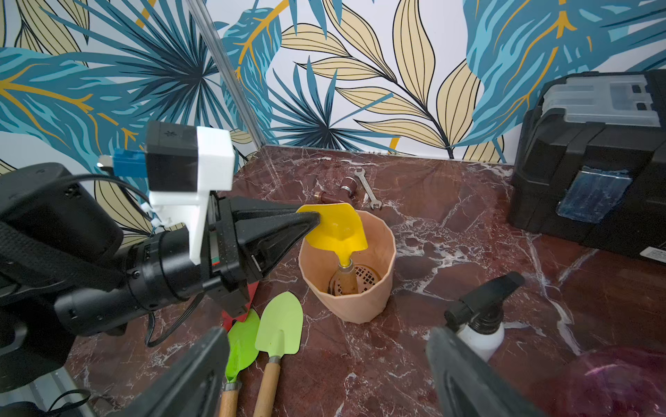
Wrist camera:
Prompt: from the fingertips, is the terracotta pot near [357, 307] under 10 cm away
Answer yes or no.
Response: No

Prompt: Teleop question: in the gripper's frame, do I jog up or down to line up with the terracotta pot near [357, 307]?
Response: Down

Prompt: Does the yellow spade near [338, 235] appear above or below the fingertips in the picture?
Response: Above

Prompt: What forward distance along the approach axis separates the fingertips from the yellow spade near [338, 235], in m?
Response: Around 0.16 m

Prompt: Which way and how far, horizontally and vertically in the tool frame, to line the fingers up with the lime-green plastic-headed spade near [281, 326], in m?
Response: Left: 0.08 m, down: 0.26 m

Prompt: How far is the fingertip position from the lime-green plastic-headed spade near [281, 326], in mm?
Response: Around 346 mm

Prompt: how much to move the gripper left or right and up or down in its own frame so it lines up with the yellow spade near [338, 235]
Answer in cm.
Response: Right: 1 cm, down: 6 cm

